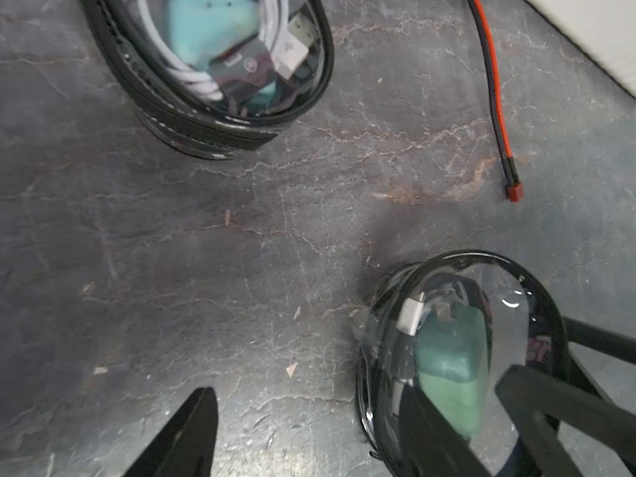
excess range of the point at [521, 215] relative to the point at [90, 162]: 6 inches
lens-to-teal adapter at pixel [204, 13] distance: 4 inches
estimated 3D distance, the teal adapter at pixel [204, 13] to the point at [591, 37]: 14 inches
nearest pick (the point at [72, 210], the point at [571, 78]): The point at [72, 210]
